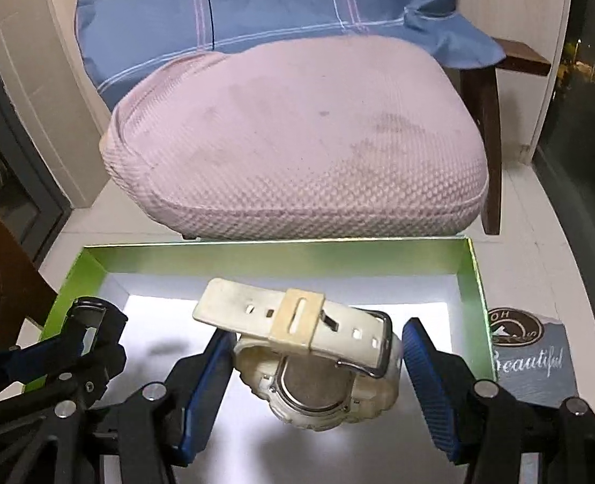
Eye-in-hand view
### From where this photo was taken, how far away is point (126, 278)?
244 millimetres.

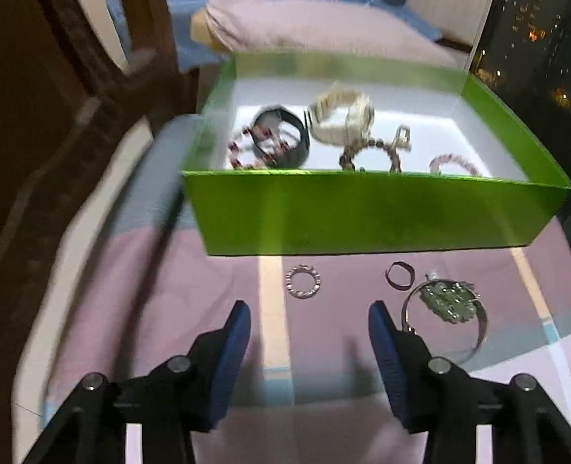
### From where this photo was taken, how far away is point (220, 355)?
87 millimetres.

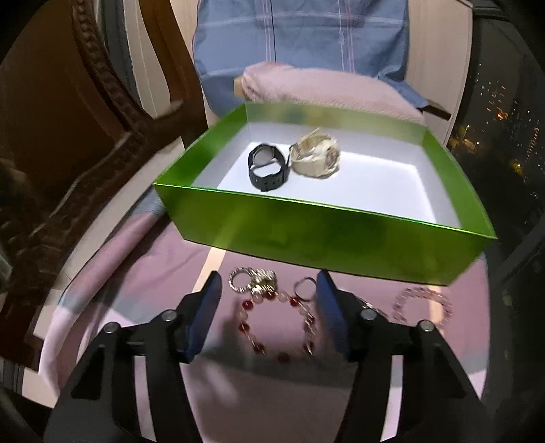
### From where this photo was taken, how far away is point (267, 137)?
303 millimetres.

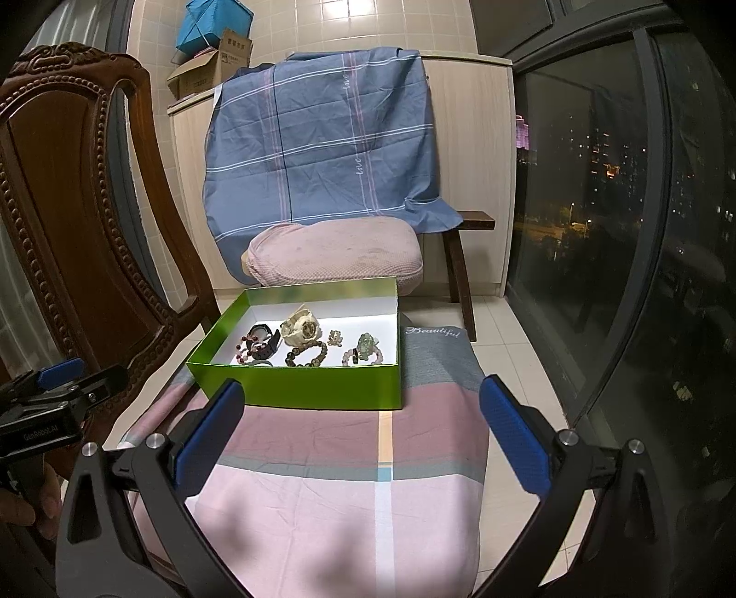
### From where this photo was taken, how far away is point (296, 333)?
417 millimetres.

